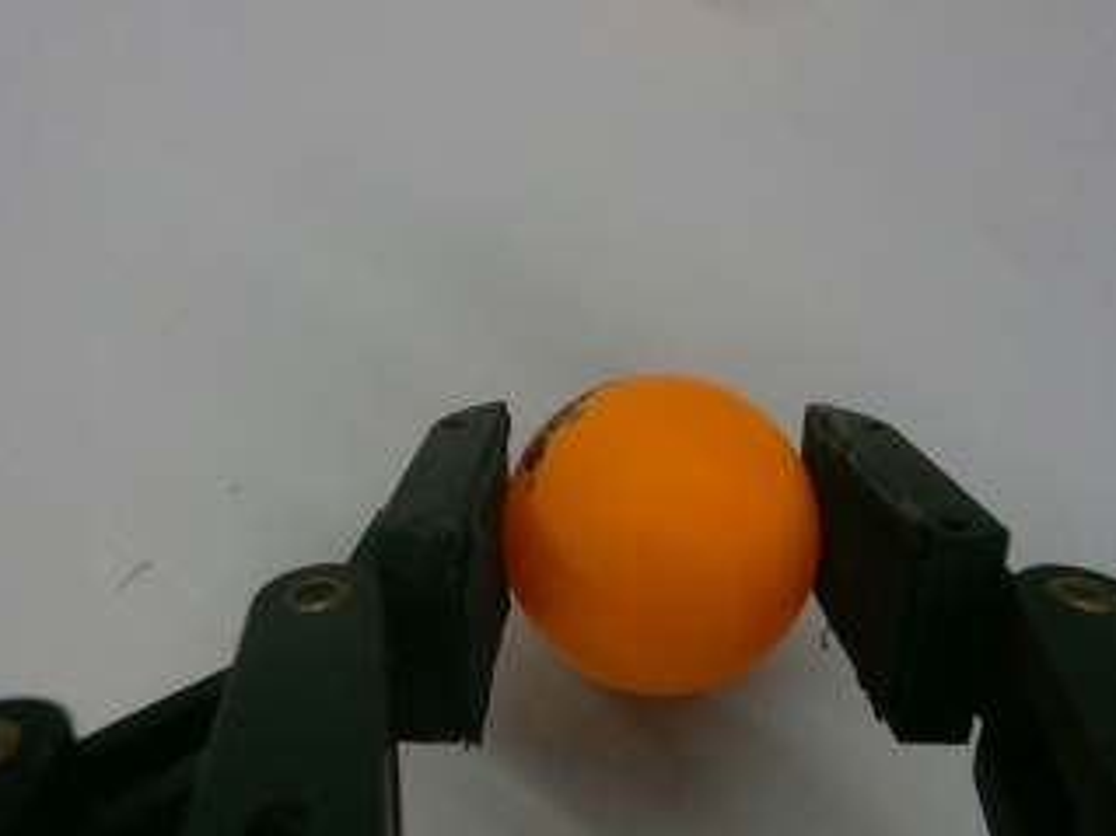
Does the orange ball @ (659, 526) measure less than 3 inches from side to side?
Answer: Yes.
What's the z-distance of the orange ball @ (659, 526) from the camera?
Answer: 73 millimetres.
